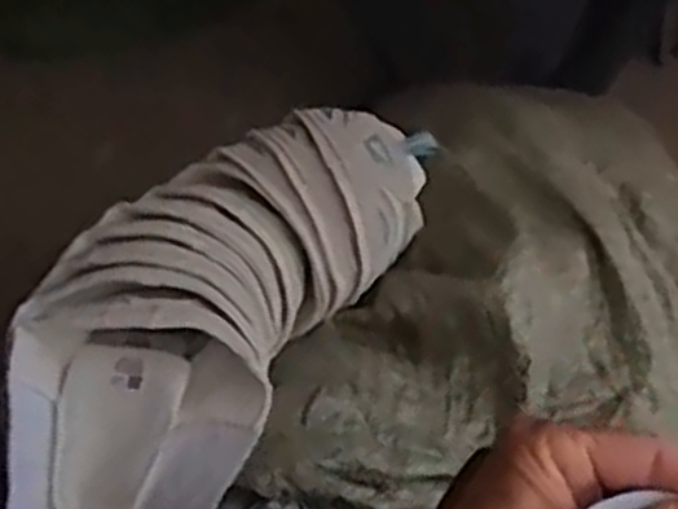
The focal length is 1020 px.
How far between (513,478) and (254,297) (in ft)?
1.344

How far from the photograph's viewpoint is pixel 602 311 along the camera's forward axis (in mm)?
853

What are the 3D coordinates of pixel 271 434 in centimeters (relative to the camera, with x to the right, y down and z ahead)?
(-4.6, 12.1, 68.9)

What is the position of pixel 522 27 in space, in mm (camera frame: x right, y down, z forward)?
(287, -355, 1596)

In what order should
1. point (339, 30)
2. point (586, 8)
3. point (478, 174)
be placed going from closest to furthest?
point (478, 174), point (586, 8), point (339, 30)

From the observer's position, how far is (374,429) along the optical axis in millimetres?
714

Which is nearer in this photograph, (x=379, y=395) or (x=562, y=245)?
(x=379, y=395)

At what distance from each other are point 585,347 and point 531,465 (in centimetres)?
50.4

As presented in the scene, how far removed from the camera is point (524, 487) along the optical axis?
1.165ft

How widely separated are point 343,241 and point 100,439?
24.0 centimetres

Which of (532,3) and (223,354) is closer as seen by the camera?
(223,354)

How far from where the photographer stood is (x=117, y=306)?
69.4cm

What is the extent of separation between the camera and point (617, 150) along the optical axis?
959mm

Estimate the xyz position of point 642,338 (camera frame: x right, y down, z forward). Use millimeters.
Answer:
(247, 69, 834)

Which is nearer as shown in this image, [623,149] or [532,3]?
[623,149]

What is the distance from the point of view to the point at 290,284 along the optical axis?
2.593ft

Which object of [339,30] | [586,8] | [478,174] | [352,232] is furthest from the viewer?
[339,30]

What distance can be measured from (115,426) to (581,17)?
1.053 metres

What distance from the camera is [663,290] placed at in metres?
0.890

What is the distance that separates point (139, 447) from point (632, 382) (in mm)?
403

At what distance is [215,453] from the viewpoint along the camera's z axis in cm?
67.2

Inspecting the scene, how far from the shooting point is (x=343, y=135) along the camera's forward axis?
2.680ft

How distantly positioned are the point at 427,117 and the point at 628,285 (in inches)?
10.89
